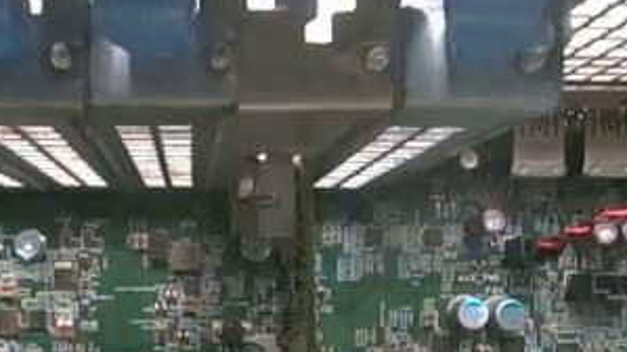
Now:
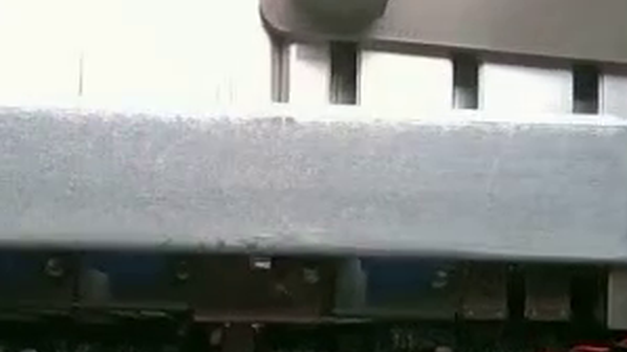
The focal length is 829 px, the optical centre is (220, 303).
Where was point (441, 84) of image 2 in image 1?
out of view
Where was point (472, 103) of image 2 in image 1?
out of view
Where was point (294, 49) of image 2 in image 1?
out of view
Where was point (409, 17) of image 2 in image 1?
out of view
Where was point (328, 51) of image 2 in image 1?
out of view
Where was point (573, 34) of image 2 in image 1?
out of view
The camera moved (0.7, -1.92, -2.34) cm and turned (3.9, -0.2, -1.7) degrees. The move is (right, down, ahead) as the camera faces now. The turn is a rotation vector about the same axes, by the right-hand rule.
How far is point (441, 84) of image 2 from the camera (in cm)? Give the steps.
Same point in image 1: out of view, so can't triangulate
Depth by eye ≈ 26.5 cm
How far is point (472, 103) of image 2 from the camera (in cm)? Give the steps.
Same point in image 1: out of view, so can't triangulate
Depth by eye ≈ 26.6 cm
